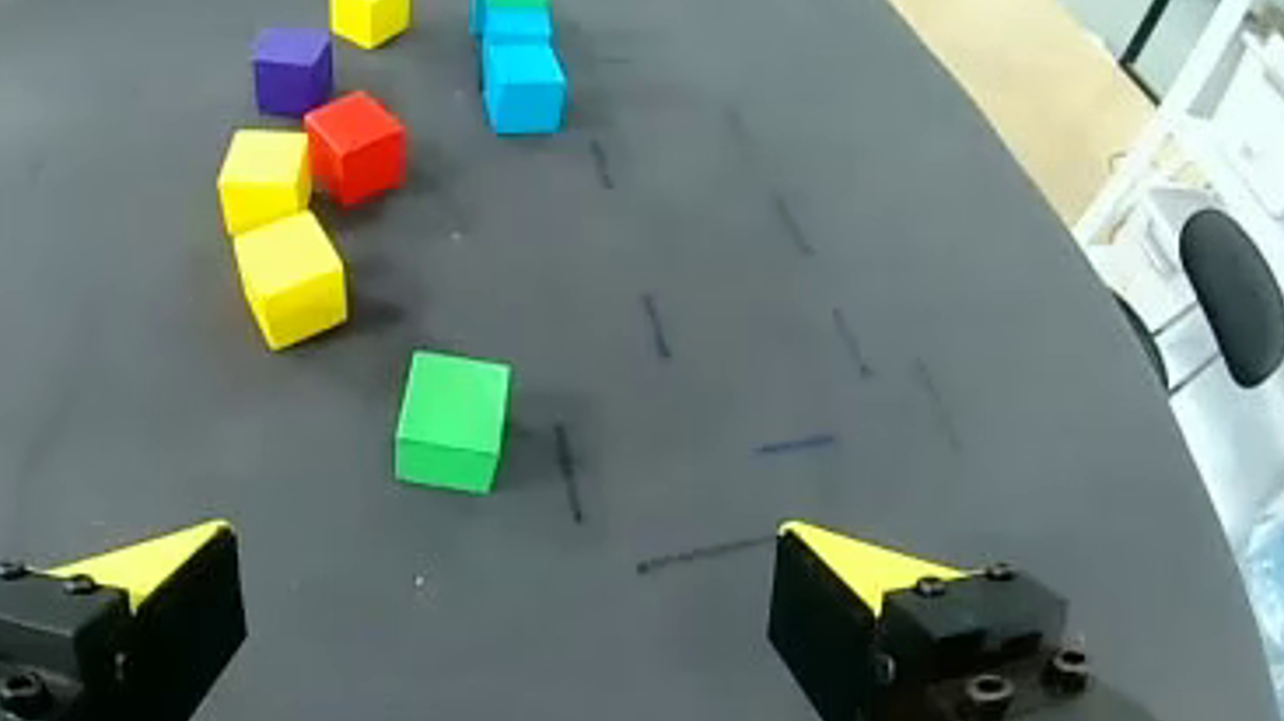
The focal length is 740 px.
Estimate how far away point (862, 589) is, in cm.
7.9
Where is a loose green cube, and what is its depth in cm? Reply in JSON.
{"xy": [460, 418], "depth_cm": 20.7}
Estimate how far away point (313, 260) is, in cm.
23.6
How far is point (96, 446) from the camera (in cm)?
21.2
